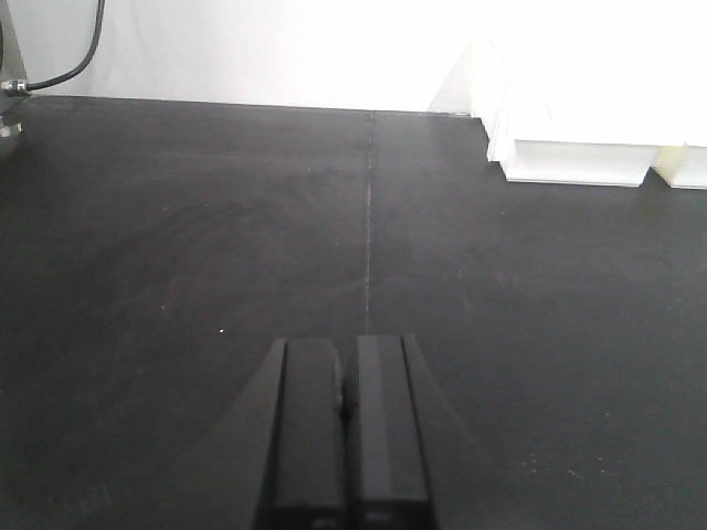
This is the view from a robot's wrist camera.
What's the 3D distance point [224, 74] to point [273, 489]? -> roughly 714 millimetres
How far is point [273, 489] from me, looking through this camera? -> 75 millimetres from the camera.
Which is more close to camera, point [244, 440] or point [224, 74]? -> Pretty sure it's point [244, 440].
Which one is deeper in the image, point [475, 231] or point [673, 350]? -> Looks like point [475, 231].
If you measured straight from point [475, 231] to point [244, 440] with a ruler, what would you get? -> Best guess: 407 millimetres.
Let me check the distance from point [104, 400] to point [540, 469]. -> Straight line: 230 millimetres.
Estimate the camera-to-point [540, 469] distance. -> 270 millimetres or so.
